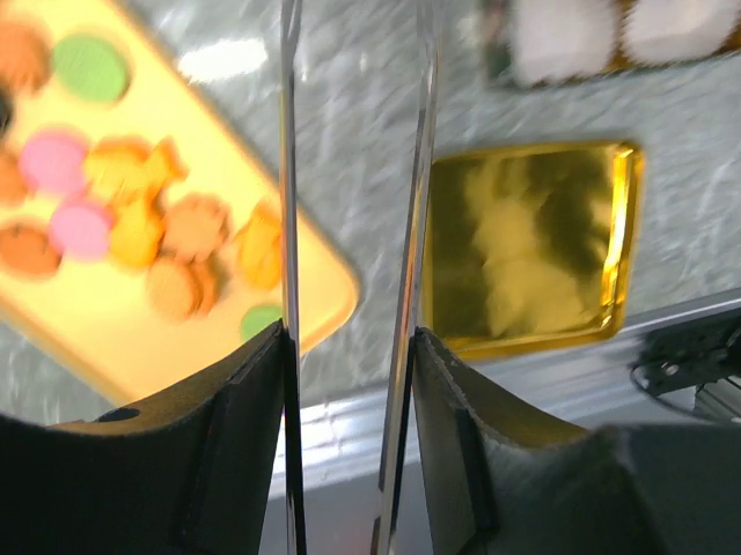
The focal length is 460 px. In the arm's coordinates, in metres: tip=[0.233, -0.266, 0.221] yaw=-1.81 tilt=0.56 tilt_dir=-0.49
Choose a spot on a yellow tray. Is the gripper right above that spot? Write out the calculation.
Yellow tray: pixel (90, 317)
Where the gripper would land: (321, 212)
Gap right in the picture ≈ -0.182 m
Gap up in the picture ≈ -0.080 m
Picture right, in the arm's axes = (cos(yaw), sin(yaw)) = (cos(-1.81), sin(-1.81)) = (-0.237, -0.972)
Picture up, in the arm's axes = (-sin(yaw), cos(yaw)) = (0.972, -0.237)
Move = gap right * picture right + gap up * picture up = -0.182 * (-0.237, -0.972) + (-0.080) * (0.972, -0.237) = (-0.035, 0.196) m
Target = tip + move = (0.233, -0.266) + (-0.035, 0.196) = (0.198, -0.070) m
Length of the move = sqrt((-0.035)^2 + 0.196^2) = 0.199 m
Lined up (within 0.02 m)? 0.199 >= 0.02, so no
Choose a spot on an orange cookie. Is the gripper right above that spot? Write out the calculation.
Orange cookie: pixel (197, 231)
Where the gripper would land: (321, 212)
Gap right in the picture ≈ -0.089 m
Gap up in the picture ≈ -0.009 m
Picture right, in the arm's axes = (cos(yaw), sin(yaw)) = (cos(-1.81), sin(-1.81)) = (-0.237, -0.972)
Picture up, in the arm's axes = (-sin(yaw), cos(yaw)) = (0.972, -0.237)
Move = gap right * picture right + gap up * picture up = -0.089 * (-0.237, -0.972) + (-0.009) * (0.972, -0.237) = (0.012, 0.089) m
Target = tip + move = (0.233, -0.266) + (0.012, 0.089) = (0.245, -0.177) m
Length of the move = sqrt(0.012^2 + 0.089^2) = 0.090 m
Lined up (within 0.02 m)? 0.090 >= 0.02, so no
